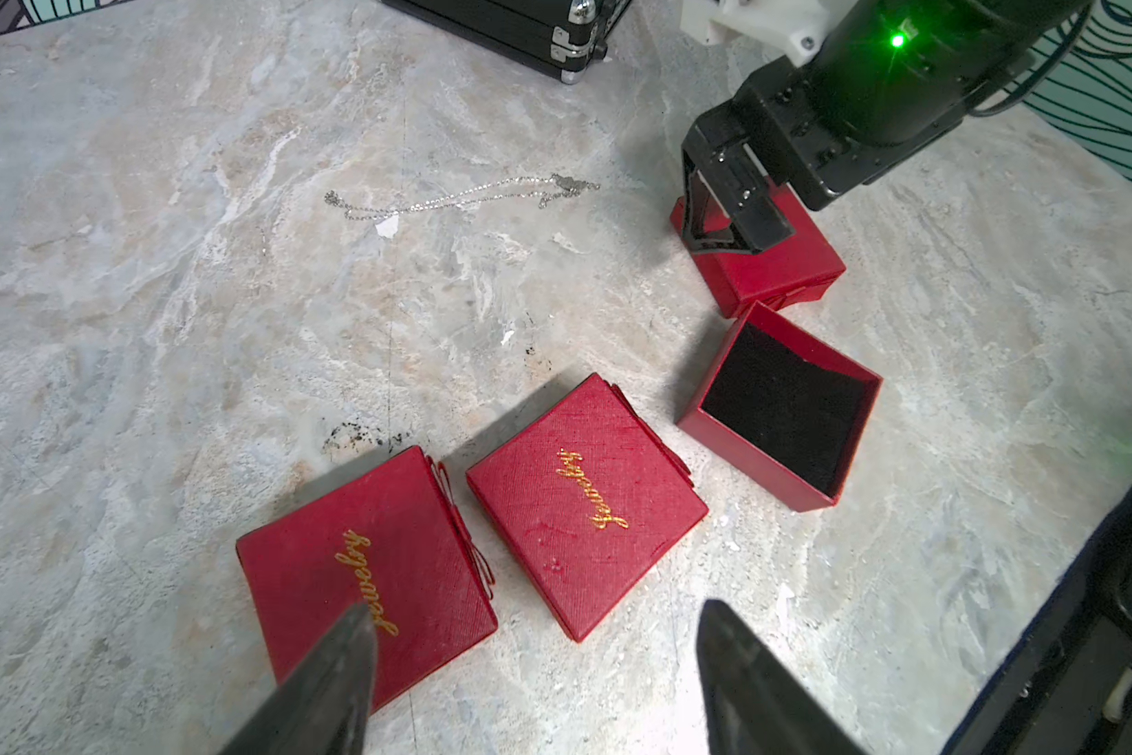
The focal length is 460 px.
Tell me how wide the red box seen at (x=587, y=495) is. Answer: ~8.8 cm
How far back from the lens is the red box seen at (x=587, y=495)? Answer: ~22.0 cm
